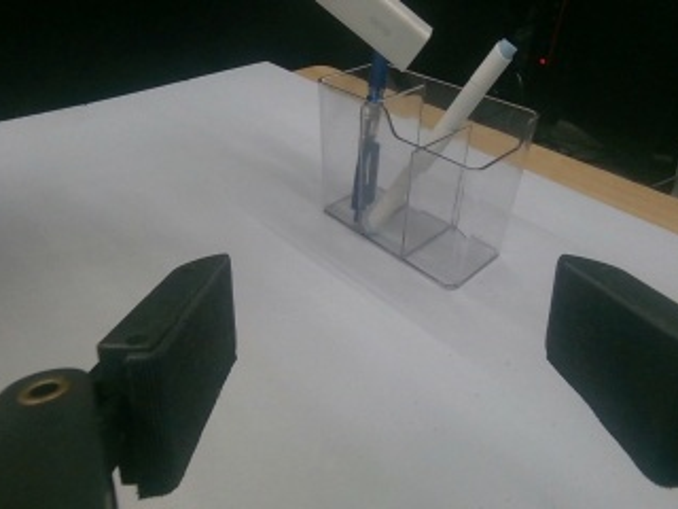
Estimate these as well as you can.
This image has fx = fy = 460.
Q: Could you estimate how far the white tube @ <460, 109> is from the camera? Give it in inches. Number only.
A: 10.8
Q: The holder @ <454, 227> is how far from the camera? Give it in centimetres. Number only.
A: 26.5
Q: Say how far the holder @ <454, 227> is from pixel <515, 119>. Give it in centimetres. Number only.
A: 7.3
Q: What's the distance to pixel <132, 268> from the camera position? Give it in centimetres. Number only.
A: 30.6
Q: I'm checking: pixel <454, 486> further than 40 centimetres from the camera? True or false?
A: False.
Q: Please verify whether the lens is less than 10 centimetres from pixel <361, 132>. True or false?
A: False.
